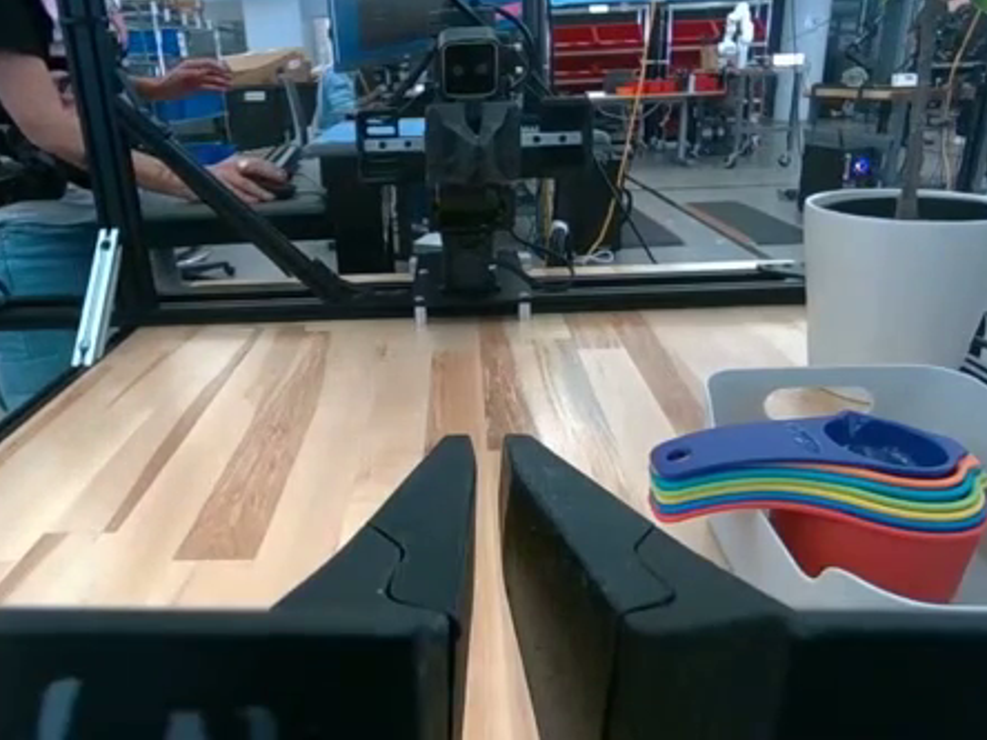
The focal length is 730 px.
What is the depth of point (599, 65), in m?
3.901
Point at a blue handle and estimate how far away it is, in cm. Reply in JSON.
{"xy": [859, 441], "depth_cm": 33.1}
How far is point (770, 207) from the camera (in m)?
3.355
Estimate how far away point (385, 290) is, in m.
0.798
